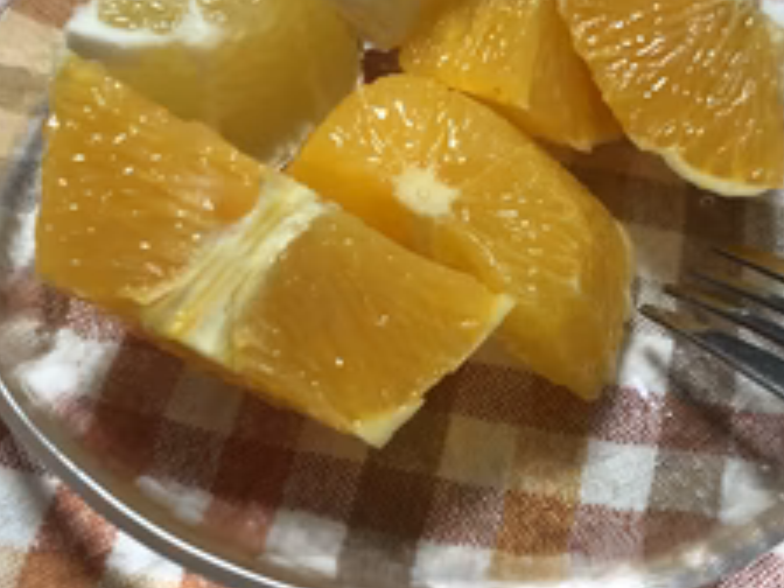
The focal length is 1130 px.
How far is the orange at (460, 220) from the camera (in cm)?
17.3
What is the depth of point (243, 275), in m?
0.150
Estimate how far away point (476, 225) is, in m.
0.156
